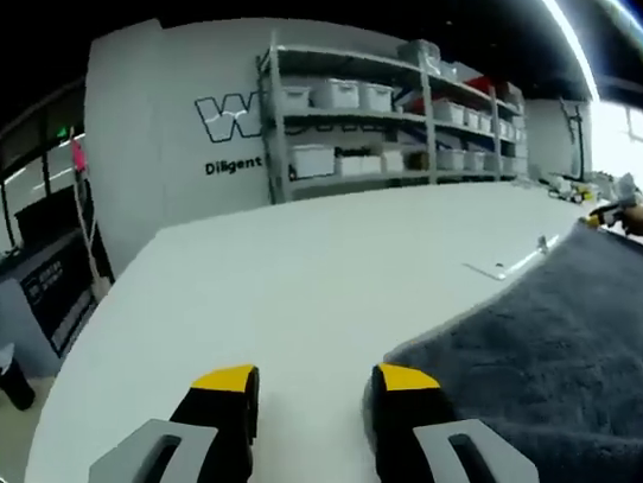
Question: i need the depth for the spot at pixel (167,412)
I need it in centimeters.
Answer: 10.4

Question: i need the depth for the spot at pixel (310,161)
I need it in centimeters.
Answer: 206.8

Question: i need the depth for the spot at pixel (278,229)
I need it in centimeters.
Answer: 46.5

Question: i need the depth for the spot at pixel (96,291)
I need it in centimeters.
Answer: 147.0

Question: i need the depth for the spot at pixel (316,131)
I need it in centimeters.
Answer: 239.4

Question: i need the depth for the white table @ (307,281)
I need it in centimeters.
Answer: 25.9

